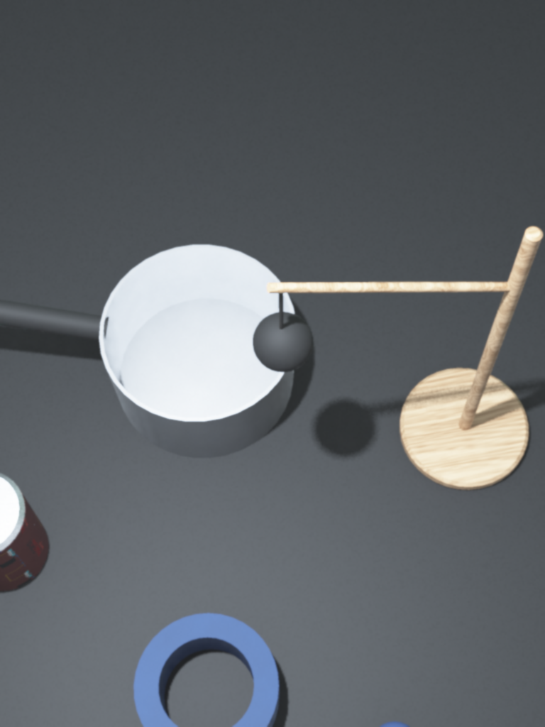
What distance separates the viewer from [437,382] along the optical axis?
1072 millimetres

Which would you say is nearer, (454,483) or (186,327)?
(454,483)

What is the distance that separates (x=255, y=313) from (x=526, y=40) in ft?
1.442

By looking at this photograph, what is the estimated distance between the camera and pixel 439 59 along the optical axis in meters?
1.246

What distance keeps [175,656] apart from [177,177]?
1.600 ft

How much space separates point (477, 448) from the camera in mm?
1044

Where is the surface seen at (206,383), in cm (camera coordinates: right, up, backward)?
(-6.2, -1.8, -108.6)

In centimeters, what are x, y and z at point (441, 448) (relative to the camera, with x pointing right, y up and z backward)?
(15.1, -7.6, -104.5)

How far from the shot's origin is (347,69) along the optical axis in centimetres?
124.2

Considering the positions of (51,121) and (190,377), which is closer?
(190,377)

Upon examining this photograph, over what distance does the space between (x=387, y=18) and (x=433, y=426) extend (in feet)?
1.587

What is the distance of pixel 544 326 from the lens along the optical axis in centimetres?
111.0

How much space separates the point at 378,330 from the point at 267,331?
32.2 centimetres

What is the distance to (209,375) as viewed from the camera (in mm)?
1089

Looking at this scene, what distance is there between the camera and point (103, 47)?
49.54 inches

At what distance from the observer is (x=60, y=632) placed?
0.994 metres

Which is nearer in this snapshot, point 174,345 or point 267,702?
point 267,702
